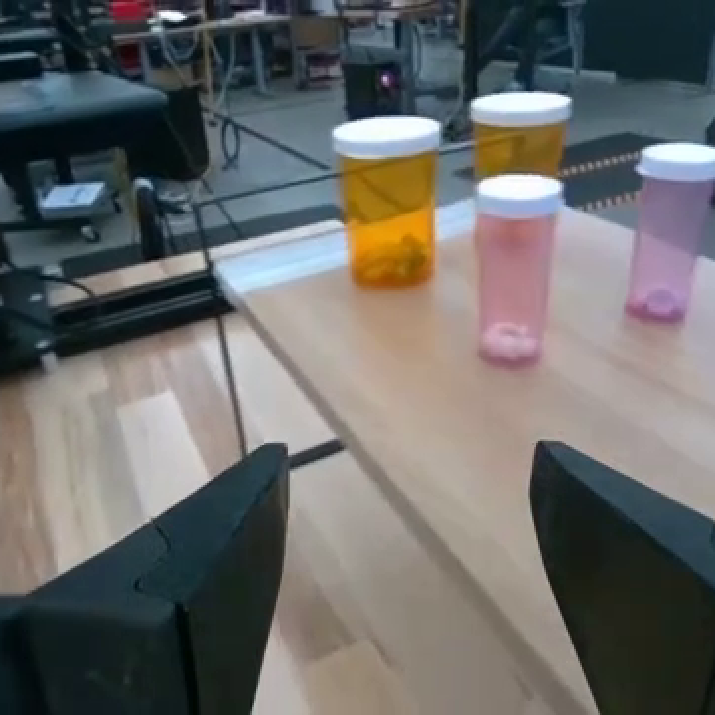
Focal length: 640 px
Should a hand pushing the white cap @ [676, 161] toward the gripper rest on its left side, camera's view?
no
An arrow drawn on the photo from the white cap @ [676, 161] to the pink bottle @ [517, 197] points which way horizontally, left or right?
left
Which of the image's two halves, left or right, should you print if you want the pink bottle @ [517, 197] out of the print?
left
